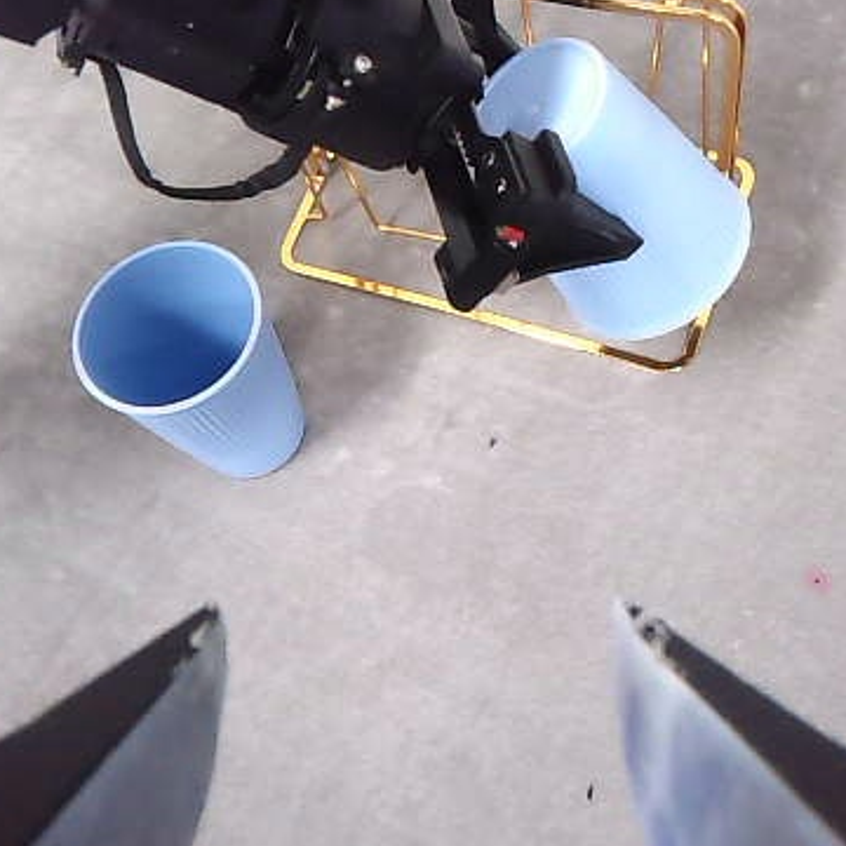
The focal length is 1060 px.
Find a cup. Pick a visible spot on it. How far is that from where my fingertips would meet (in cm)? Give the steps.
Where the fingertips would meet: pixel (445, 683), depth: about 12.3 cm
Cup: pixel (175, 339), depth: about 50.3 cm
Forward = object depth - fingertip depth = 50.3 - 12.3 = 38.0 cm
Right of the fingertips: about -12.5 cm
Down from the fingertips: about -7.2 cm
Total distance = sqrt(forward^2 + right^2 + down^2) = sqrt(38.0^2 + (-12.5)^2 + (-7.2)^2) = 40.6 cm
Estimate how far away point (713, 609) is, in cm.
46.2
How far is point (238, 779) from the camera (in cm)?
46.8
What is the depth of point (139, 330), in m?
0.482
